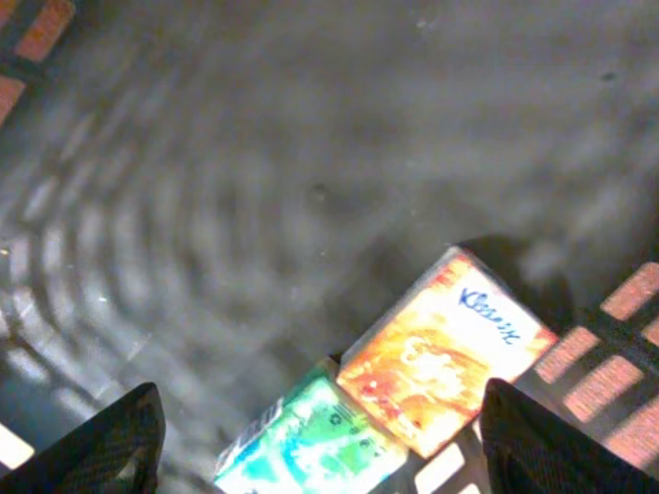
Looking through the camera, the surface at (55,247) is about 21 cm away.
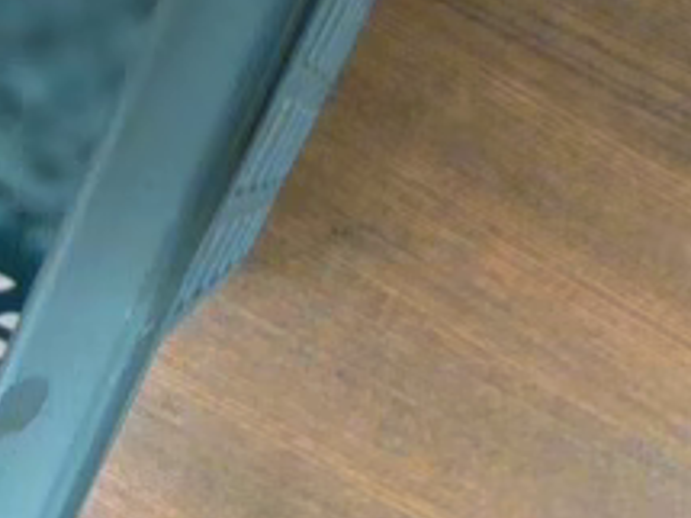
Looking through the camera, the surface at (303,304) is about 41 cm away.
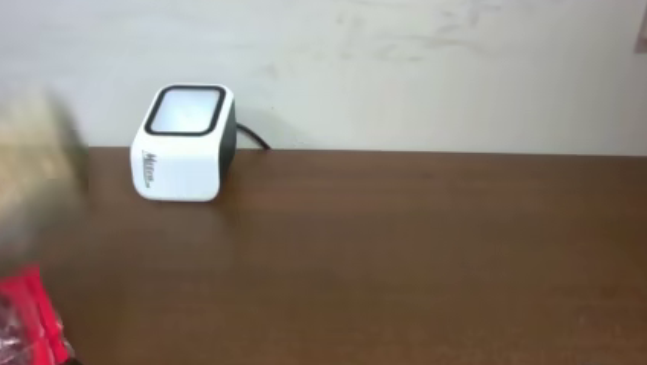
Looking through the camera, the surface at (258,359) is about 32 cm away.
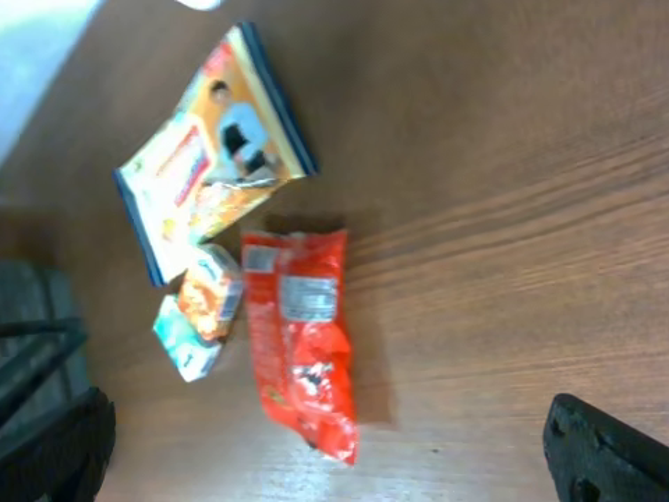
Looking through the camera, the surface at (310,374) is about 32 cm away.
